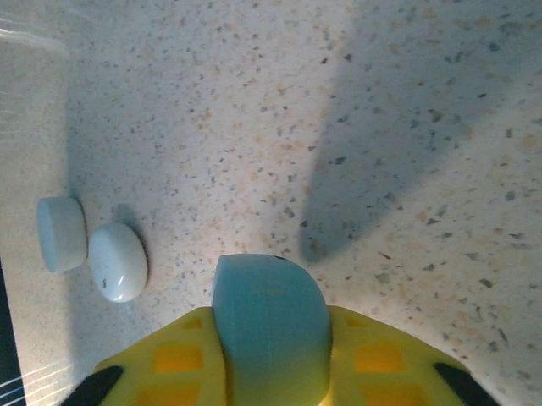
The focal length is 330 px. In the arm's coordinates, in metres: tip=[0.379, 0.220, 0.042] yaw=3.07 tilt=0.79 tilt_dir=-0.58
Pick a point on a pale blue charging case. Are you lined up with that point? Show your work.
Pale blue charging case: at (269, 321)
Where the gripper would land if lowered straight down: (333, 298)
Gap right in the picture ≈ 0.012 m (as if seen from straight overhead; perspective puts the point's pixel left of the landing spot)
Gap up in the picture ≈ 0.012 m (as if seen from straight overhead; perspective puts the point's pixel below the landing spot)
Picture right, in the arm's axes = (cos(yaw), sin(yaw)) = (cos(3.07), sin(3.07)) = (-0.997, 0.072)
Picture up, in the arm's axes = (-sin(yaw), cos(yaw)) = (-0.072, -0.997)
Move = gap right · picture right + gap up · picture up = 0.012 · (-0.997, 0.072) + 0.012 · (-0.072, -0.997) = (-0.013, -0.011) m
Target = tip + move = (0.379, 0.220) + (-0.013, -0.011) = (0.366, 0.209) m
Distance to move = √((-0.013)² + (-0.011)²) = 0.017 m
Lined up (within 0.02 m)? 0.017 < 0.02, so yes
